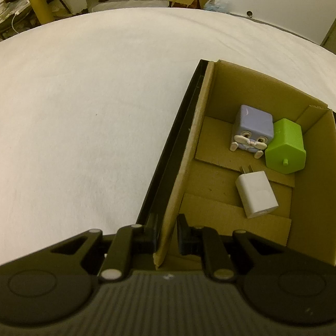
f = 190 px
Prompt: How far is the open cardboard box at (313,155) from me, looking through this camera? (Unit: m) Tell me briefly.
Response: 0.170 metres.

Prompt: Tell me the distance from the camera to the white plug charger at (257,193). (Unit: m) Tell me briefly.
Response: That's 0.176 metres.

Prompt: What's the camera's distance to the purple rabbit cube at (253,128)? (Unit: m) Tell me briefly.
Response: That's 0.180 metres.

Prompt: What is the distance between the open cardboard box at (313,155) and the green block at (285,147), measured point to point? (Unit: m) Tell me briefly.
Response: It comes to 0.041 metres.

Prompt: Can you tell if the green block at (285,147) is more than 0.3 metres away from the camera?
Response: no

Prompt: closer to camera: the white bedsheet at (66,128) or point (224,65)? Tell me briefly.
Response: Closer: point (224,65)

